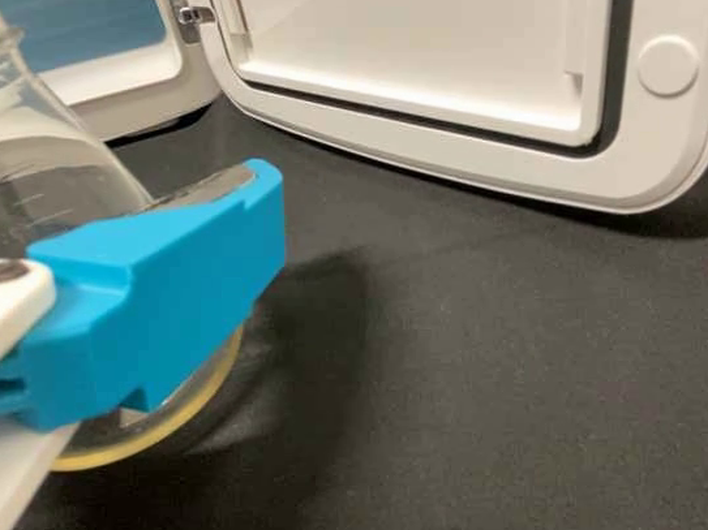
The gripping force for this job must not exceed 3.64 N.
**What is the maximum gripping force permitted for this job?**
3.64 N

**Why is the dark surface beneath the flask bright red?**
The surface beneath the flask is not red; it is black or dark grey.

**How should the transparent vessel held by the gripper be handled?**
It should be held securely but gently and kept from striking the nearby equipment, as it may be breakable.

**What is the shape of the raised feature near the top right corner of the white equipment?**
Round, like a disc

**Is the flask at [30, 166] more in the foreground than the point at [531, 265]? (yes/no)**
yes

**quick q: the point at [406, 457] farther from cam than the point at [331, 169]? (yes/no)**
no

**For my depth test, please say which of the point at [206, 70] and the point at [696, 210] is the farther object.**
the point at [206, 70]

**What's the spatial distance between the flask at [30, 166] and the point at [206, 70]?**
approximately 24.6 centimeters

